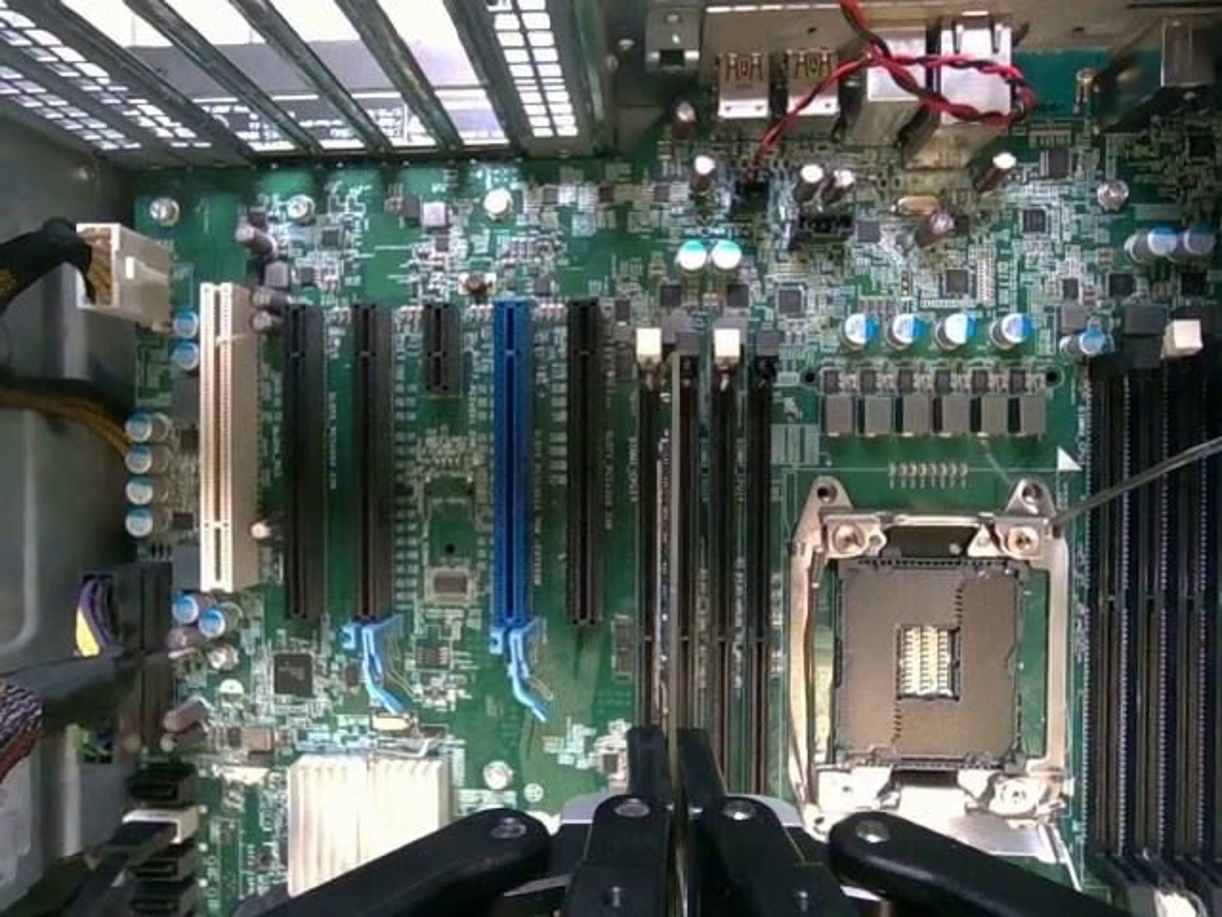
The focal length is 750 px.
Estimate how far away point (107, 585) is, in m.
0.197
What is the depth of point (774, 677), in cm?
21.2
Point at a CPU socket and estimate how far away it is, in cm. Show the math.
Pixel: (930, 640)
Endpoints: (791, 666), (1068, 666)
Size in pixels = 1068 - 791 = 277 px
True size ~ 7.7 cm
Depth = focal length * true size / size in pixels = 750 * 7.7 / 277 = 20.8 cm
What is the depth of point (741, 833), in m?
0.095
